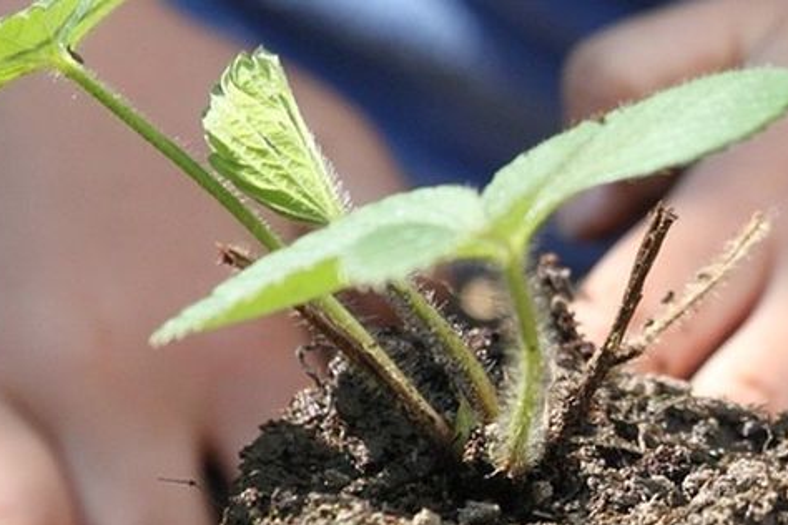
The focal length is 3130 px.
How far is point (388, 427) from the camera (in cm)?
32.1
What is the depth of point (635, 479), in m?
0.312
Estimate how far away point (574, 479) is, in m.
0.314
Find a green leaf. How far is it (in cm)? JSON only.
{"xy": [346, 258], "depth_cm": 27.1}
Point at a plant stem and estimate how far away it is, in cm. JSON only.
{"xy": [266, 240], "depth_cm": 31.1}
